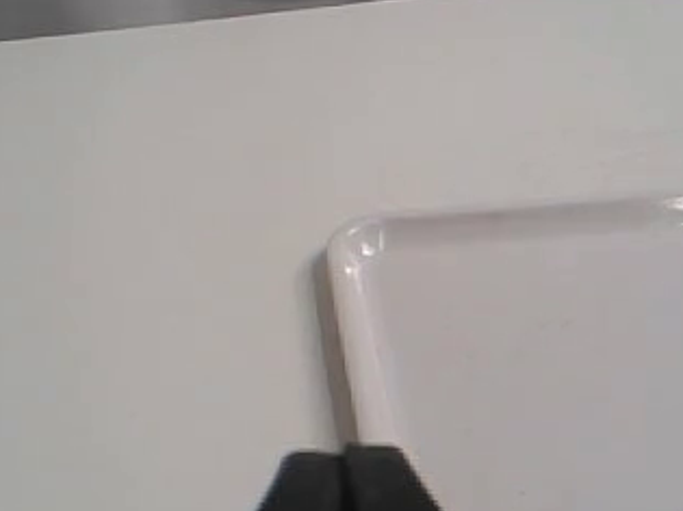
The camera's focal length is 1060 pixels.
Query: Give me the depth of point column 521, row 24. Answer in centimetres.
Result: 60.6
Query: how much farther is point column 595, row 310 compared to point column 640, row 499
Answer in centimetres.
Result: 6.6
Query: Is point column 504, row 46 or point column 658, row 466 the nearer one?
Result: point column 658, row 466
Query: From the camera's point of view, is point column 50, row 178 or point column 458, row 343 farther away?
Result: point column 50, row 178
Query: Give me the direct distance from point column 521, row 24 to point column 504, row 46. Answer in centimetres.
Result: 2.6
